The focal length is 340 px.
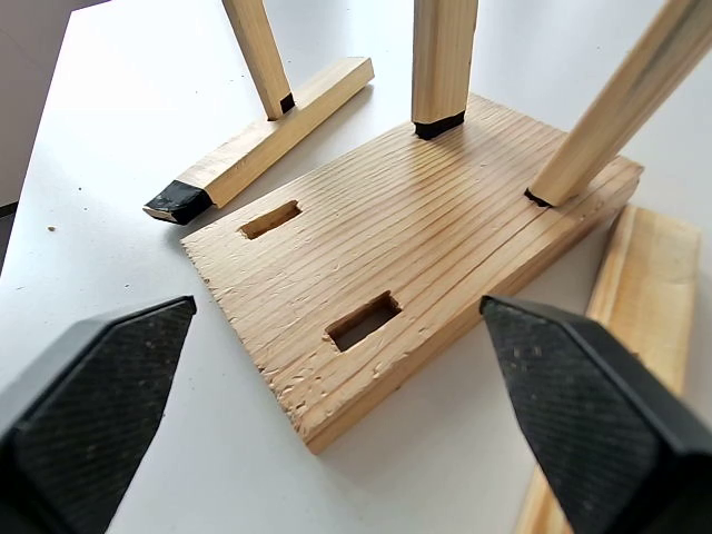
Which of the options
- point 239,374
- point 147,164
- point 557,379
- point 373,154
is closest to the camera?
point 557,379

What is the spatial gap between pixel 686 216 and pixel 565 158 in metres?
0.104

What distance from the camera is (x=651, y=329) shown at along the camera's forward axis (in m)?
0.139

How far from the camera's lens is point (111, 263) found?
0.720 ft

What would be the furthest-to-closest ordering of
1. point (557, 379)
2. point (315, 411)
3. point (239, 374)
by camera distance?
point (239, 374), point (315, 411), point (557, 379)

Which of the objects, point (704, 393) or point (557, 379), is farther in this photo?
point (704, 393)

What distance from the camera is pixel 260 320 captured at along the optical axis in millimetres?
156

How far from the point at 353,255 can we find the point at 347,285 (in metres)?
0.019

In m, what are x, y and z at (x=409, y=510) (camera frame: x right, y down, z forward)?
(0.022, 0.085, 0.129)

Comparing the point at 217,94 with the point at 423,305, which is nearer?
the point at 423,305

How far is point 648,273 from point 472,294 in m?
0.082

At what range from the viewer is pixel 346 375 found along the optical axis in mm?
137

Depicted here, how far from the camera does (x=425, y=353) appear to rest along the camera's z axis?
149 millimetres

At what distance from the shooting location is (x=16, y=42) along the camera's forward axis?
934mm

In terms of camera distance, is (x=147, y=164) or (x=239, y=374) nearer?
(x=239, y=374)

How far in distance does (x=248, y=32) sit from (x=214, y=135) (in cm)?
10.2

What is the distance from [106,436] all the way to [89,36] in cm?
67.7

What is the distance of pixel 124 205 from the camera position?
253mm

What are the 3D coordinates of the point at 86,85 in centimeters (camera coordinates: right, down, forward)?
(-30.8, -23.3, 39.0)

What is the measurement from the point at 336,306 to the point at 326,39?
376mm

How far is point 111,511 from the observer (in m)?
0.063

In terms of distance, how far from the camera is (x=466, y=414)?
0.146m

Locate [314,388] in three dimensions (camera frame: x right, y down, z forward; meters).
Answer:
(-0.015, 0.042, 0.135)
